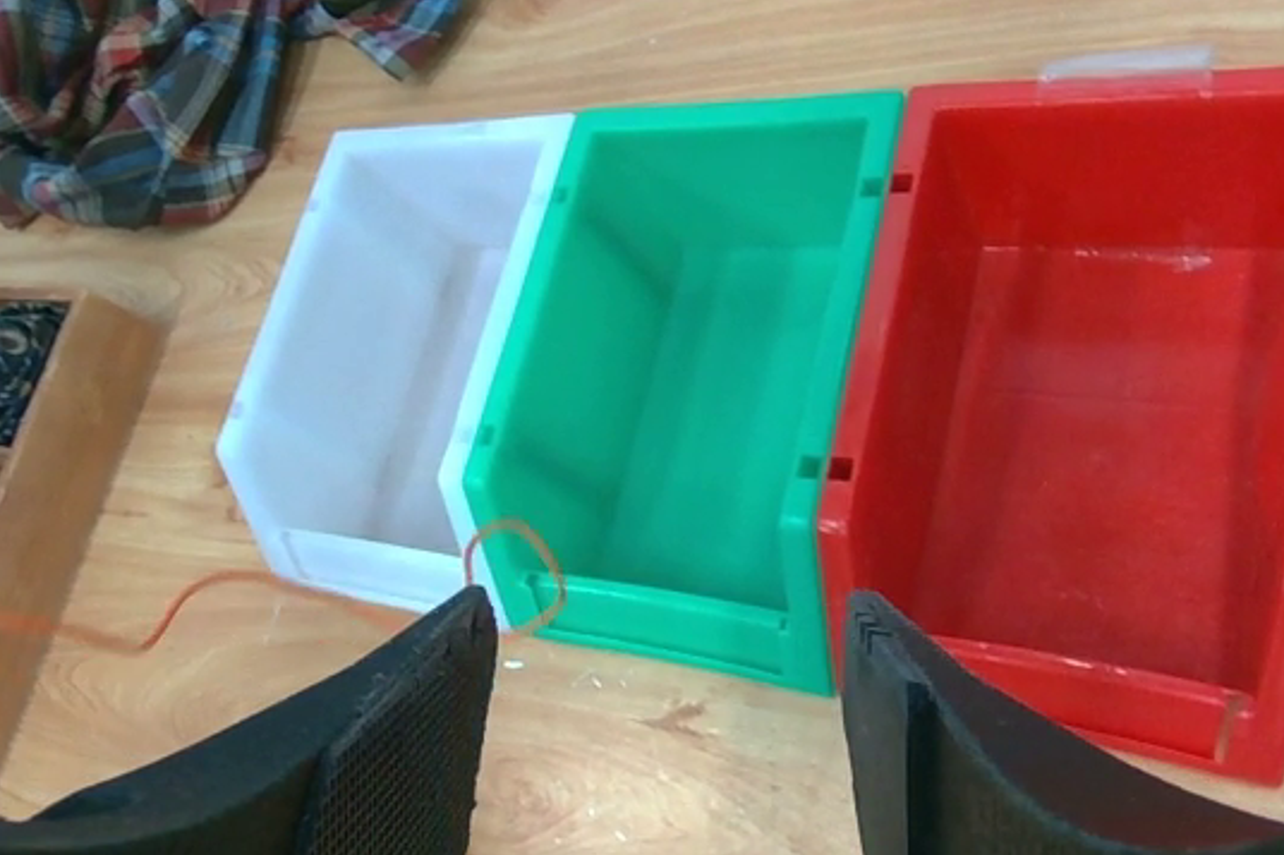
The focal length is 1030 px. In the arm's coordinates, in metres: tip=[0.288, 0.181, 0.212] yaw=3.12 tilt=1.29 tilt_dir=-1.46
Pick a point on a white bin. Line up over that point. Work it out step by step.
White bin: pixel (394, 305)
Going straight down, the gripper lands at: (951, 777)
Offset right in the image ~ -0.217 m
Offset up in the image ~ 0.204 m
Image right, in the arm's axes = (cos(yaw), sin(yaw)) = (cos(3.12), sin(3.12)) = (-1.000, 0.022)
Image up, in the arm's axes = (-sin(yaw), cos(yaw)) = (-0.022, -1.000)
Move = offset right * image right + offset up * image up = -0.217 * (-1.000, 0.022) + 0.204 * (-0.022, -1.000) = (0.213, -0.209) m
Goal = tip + move = (0.288, 0.181) + (0.213, -0.209) = (0.501, -0.028) m
Distance to move = sqrt(0.213**2 + (-0.209)**2) = 0.298 m
Lined up already (within 0.02 m)? 0.298 >= 0.02, so no
